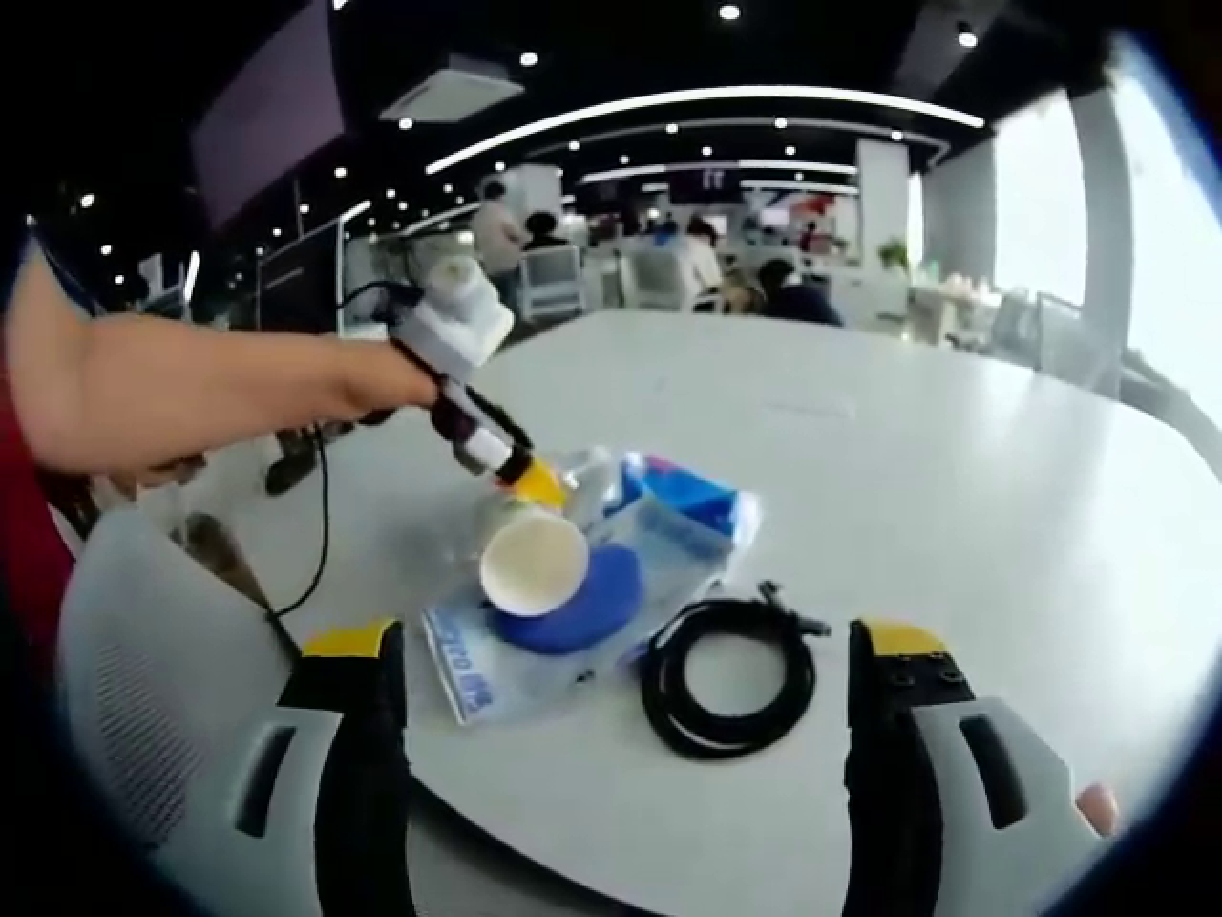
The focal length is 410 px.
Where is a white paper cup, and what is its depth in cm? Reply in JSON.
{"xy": [537, 558], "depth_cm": 25.2}
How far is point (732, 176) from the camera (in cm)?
259.7
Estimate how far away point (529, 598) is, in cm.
24.9
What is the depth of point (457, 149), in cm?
393.1
